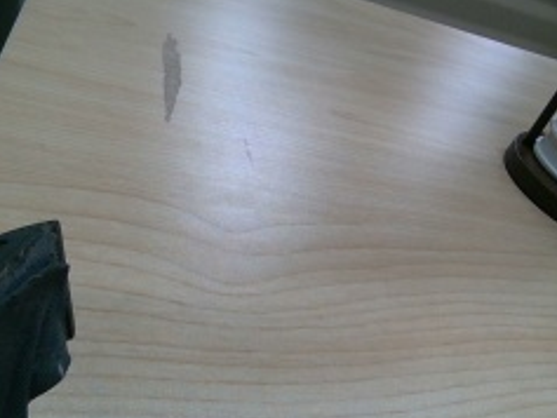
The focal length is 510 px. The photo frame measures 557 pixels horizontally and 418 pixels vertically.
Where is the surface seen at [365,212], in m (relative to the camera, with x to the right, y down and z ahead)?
(0.037, 0.002, 0.221)

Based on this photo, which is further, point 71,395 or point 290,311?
point 290,311

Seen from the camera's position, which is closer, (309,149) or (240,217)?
(240,217)

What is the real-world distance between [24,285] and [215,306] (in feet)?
0.287

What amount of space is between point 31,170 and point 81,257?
0.143ft

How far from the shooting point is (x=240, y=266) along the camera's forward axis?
0.563 ft

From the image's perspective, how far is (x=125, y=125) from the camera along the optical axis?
21.2cm

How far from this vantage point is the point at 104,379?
0.125 m

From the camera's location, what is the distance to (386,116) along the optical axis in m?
0.308

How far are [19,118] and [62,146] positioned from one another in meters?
0.022

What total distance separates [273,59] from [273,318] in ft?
0.664

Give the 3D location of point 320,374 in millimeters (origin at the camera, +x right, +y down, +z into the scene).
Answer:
(12, 49, 148)

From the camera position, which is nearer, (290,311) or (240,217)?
(290,311)

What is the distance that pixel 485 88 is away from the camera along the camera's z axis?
0.418 m

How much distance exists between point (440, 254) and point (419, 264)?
0.015m

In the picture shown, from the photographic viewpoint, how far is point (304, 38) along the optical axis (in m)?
0.362

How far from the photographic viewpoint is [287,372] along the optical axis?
145 millimetres

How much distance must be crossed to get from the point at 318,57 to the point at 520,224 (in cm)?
16.8

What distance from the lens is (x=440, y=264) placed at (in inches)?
8.28

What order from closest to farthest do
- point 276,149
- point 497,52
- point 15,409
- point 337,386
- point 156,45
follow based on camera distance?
point 15,409 < point 337,386 < point 276,149 < point 156,45 < point 497,52

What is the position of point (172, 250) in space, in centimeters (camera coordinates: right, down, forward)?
(-3.5, 1.4, 16.7)

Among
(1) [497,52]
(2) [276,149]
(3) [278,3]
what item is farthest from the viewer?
(1) [497,52]

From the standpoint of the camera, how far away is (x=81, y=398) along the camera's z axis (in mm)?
120
